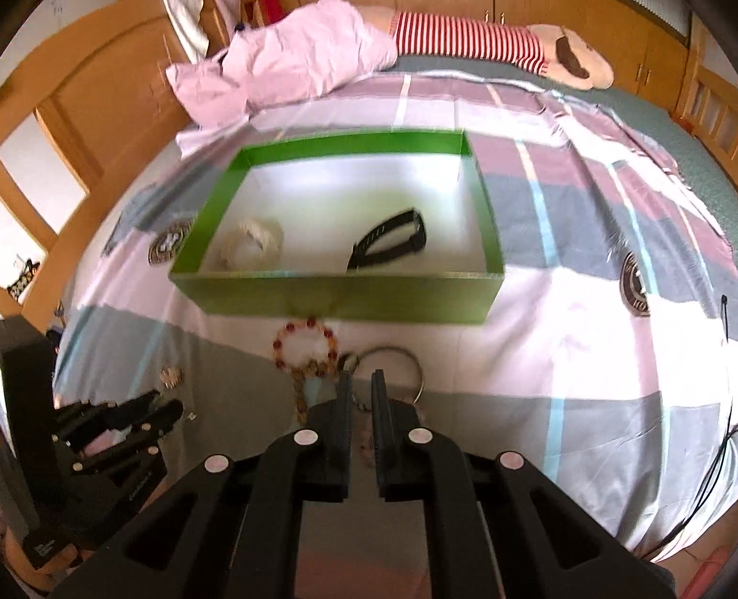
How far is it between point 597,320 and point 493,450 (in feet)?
0.546

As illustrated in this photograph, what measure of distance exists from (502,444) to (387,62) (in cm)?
81.9

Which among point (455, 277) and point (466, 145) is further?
point (466, 145)

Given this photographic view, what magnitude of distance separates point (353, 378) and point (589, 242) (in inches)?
12.00

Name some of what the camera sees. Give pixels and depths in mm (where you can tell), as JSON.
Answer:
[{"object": "black cable", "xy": [722, 450]}, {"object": "metal bangle", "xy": [401, 372]}, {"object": "red-and-pink bead bracelet", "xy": [305, 348]}, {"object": "white watch", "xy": [250, 242], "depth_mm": 301}, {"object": "pink pillow", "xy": [291, 65], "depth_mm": 484}, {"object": "black band", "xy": [392, 237]}]

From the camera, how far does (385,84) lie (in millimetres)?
557

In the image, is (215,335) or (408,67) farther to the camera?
(408,67)

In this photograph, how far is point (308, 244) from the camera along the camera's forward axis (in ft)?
1.020

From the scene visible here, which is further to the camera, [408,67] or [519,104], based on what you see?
[408,67]

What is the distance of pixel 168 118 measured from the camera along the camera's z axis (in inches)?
18.87

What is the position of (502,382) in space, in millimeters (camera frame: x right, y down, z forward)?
(108, 66, 216)

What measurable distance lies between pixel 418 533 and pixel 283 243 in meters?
0.307

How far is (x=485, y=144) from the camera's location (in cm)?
38.8

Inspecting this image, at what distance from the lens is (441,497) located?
51mm

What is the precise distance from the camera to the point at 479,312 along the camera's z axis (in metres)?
0.226

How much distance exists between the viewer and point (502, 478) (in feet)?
0.182

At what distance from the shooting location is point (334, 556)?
158 mm

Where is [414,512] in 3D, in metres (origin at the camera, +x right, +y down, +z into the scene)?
(0.034, 0.155, 0.173)
